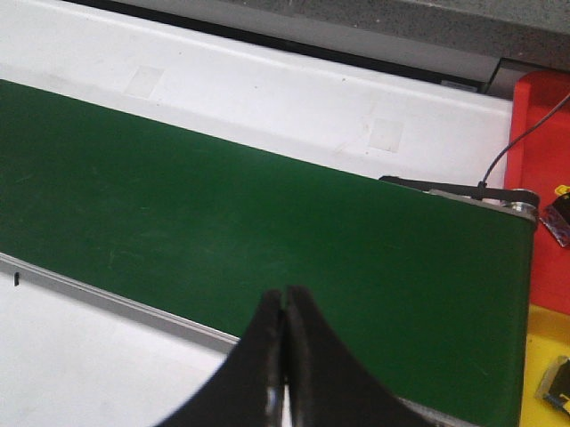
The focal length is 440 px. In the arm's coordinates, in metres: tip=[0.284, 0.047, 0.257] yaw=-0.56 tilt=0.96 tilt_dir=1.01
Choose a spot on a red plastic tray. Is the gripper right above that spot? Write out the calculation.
Red plastic tray: at (537, 162)
Going straight down, the gripper lands at: (297, 422)
Error right in the image ≈ 0.236 m
Error up in the image ≈ 0.228 m
Image right, in the arm's axes = (cos(yaw), sin(yaw)) = (cos(-0.56), sin(-0.56)) = (0.847, -0.531)
Image up, in the arm's axes = (-sin(yaw), cos(yaw)) = (0.531, 0.847)
Move = error right × image right + error up × image up = 0.236 × (0.847, -0.531) + 0.228 × (0.531, 0.847) = (0.321, 0.068) m
Goal = tip + move = (0.284, 0.047) + (0.321, 0.068) = (0.605, 0.115) m
Distance to move = √(0.321² + 0.068²) = 0.328 m
Lined up (within 0.02 m)? 0.328 ≥ 0.02, so no
